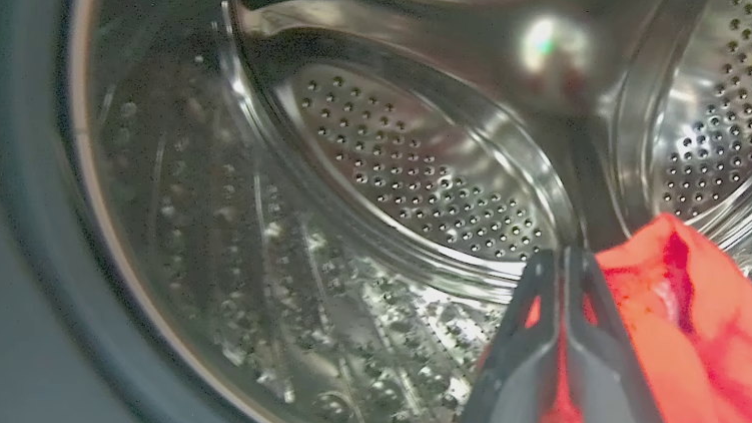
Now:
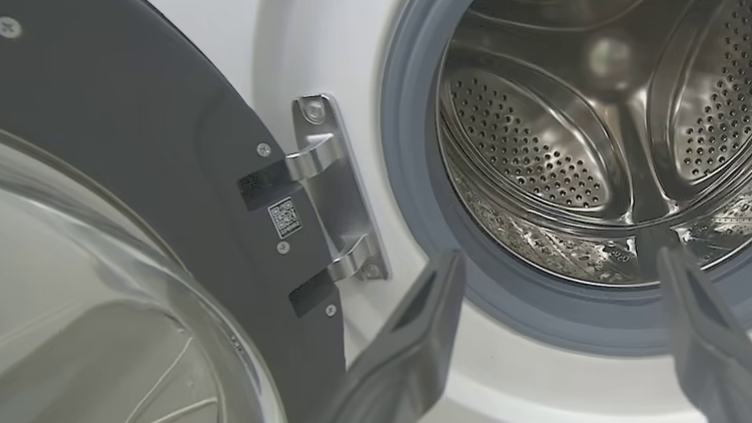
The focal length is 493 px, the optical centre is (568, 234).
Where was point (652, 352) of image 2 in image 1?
out of view
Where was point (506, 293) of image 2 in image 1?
out of view
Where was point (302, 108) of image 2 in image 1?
out of view
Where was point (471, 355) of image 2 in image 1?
out of view
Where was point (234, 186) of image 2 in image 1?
out of view
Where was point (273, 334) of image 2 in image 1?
out of view
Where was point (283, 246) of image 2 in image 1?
out of view
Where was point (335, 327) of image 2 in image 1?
out of view
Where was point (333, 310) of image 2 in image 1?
out of view
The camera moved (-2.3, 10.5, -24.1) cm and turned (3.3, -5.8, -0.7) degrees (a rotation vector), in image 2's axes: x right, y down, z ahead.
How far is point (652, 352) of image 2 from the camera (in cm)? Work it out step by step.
Match in image 1: out of view, so can't triangulate
Depth ≈ 41.0 cm
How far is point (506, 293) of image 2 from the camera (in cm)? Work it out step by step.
Match in image 1: out of view, so can't triangulate
Depth ≈ 39.1 cm
